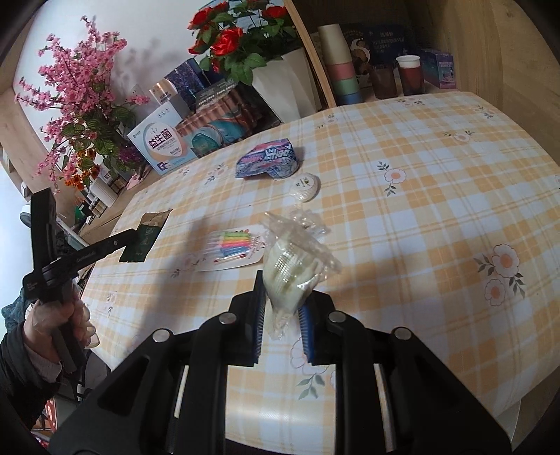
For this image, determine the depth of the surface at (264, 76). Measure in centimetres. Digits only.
41.8
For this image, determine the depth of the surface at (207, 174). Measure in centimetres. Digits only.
48.3
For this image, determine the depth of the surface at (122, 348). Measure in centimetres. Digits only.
24.2
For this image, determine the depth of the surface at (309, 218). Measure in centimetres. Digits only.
26.5
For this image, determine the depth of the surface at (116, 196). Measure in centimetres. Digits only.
104.2
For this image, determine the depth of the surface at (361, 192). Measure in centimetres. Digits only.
25.7
